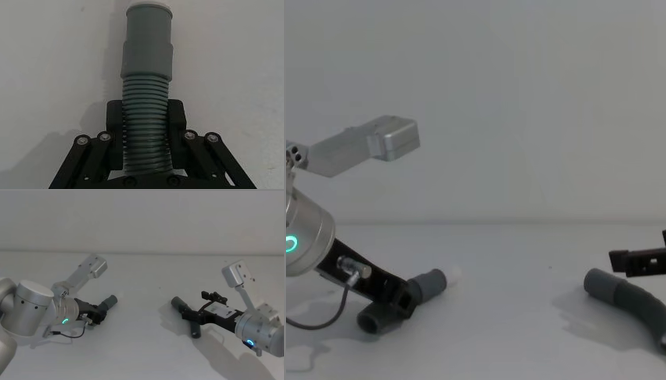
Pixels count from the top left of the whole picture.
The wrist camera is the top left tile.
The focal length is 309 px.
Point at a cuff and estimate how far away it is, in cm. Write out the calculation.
Position in the image: (148, 47)
Edge pixels: (146, 72), (150, 2)
Apparent size = √((150 − 146)² + (72 − 2)²) = 70 px
True size ≈ 3.4 cm
Depth = focal length × true size / apparent size = 309 × 3.4 / 70 = 15.0 cm
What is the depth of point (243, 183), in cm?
11.3
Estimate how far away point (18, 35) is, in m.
0.177
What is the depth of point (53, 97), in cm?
17.1
